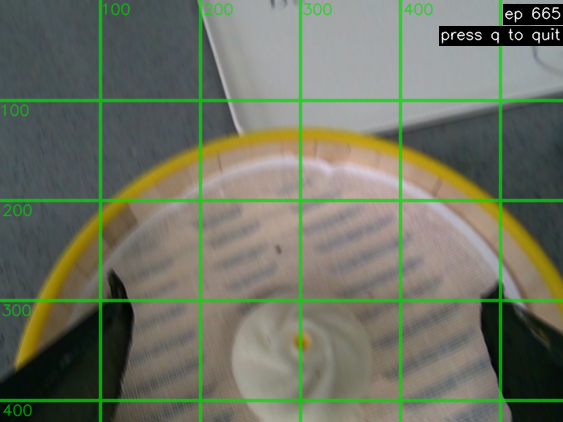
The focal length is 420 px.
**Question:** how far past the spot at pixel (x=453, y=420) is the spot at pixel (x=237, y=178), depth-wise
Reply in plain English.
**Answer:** It's 5.6 centimeters farther away.

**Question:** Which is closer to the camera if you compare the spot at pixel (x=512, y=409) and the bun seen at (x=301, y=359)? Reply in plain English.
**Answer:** The spot at pixel (x=512, y=409) is closer.

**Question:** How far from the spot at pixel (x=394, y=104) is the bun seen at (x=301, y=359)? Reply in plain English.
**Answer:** Around 22.6 centimeters, point to point.

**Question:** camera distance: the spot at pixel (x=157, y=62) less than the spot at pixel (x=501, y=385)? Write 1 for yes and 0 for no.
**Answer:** 0

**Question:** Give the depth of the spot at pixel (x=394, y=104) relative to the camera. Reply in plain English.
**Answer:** Looks like 32.1 centimeters.

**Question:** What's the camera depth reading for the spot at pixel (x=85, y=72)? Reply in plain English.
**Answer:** The spot at pixel (x=85, y=72) sits about 35.3 centimeters away.

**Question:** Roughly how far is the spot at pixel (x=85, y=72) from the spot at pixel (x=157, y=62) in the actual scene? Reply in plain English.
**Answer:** I'd say 6.3 centimeters.

